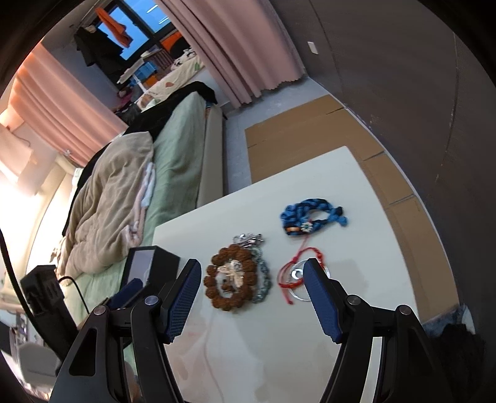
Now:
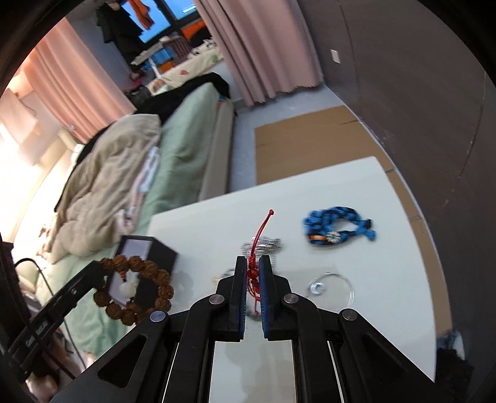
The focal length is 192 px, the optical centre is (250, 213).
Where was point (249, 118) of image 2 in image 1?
[238, 120]
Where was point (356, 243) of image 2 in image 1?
[330, 230]
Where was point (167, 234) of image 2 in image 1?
[169, 242]
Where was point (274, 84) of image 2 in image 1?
[258, 83]
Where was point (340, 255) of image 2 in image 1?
[315, 242]
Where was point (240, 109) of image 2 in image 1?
[229, 112]
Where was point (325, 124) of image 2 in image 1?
[312, 116]
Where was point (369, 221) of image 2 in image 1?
[340, 208]
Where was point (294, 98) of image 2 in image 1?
[280, 94]
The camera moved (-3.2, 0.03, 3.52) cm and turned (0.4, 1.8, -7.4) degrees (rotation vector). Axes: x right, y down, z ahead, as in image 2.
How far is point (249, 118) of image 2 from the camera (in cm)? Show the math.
Match in image 1: (238, 120)
Lens distortion: too large to triangulate
Depth by eye ≈ 141.2 cm
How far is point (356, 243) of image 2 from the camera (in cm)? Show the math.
Match in image 1: (330, 230)
Lens distortion: too large to triangulate
Depth by eye ≈ 19.6 cm
